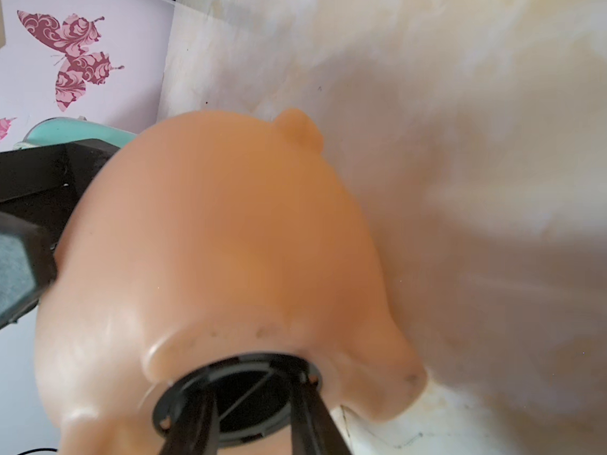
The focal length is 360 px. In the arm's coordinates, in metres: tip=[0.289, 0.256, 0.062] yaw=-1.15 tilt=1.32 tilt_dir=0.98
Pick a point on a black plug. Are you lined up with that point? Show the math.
Black plug: at (245, 394)
Where the gripper would land if lowered straight down: (254, 408)
Error right in the image ≈ 0.006 m (as if seen from straight overhead; perspective puts the point's pixel left of the landing spot)
Error up in the image ≈ 0.003 m
Image right, in the arm's axes = (cos(yaw), sin(yaw)) = (cos(-1.15), sin(-1.15)) = (0.408, -0.913)
Image up, in the arm's axes = (-sin(yaw), cos(yaw)) = (0.913, 0.408)
Move = error right * image right + error up * image up = 0.006 * (0.408, -0.913) + 0.003 * (0.913, 0.408) = (0.005, -0.004) m
Goal = tip + move = (0.289, 0.256) + (0.005, -0.004) = (0.294, 0.252) m
Length of the move = sqrt(0.005^2 + (-0.004)^2) = 0.006 m
Lined up (within 0.02 m)? 0.006 < 0.02, so yes
